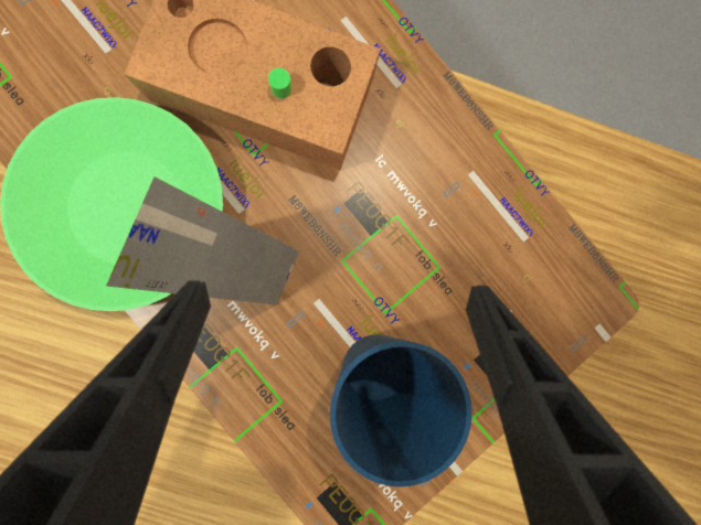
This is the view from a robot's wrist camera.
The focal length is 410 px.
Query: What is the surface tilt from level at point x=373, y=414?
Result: 84°
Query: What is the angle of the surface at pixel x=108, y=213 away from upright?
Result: 90°
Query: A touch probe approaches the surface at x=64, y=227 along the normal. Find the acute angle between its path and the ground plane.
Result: 64°
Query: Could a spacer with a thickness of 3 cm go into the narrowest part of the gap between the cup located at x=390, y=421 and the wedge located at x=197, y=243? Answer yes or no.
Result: yes
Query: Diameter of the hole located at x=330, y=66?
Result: 3 cm
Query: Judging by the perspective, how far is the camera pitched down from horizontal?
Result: 86°
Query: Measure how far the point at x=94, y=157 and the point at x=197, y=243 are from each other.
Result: 18 cm
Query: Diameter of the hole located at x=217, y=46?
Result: 4 cm
